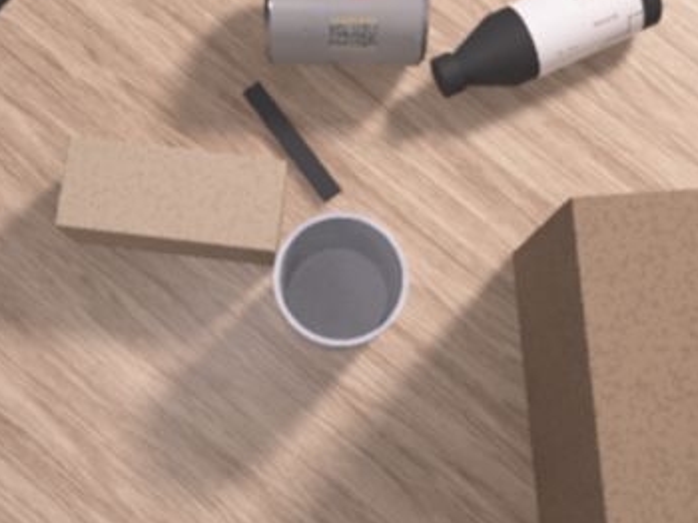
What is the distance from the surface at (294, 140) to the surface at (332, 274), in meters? 0.099 m
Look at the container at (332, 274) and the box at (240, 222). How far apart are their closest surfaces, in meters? 0.006 m
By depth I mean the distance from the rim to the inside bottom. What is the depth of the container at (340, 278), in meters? 0.091 m
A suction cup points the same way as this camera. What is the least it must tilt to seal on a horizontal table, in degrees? 10°
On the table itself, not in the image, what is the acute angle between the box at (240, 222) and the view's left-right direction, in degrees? 7°
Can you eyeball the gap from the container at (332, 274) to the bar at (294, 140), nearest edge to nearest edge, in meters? 0.029 m
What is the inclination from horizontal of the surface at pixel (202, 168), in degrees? 0°
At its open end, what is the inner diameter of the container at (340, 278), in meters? 0.077 m
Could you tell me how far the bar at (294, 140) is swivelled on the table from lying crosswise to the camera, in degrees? 53°
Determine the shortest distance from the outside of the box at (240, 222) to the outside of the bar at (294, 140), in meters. 0.013 m
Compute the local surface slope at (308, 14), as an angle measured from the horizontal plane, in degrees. 25°
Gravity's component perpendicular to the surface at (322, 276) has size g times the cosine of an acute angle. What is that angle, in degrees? 0°
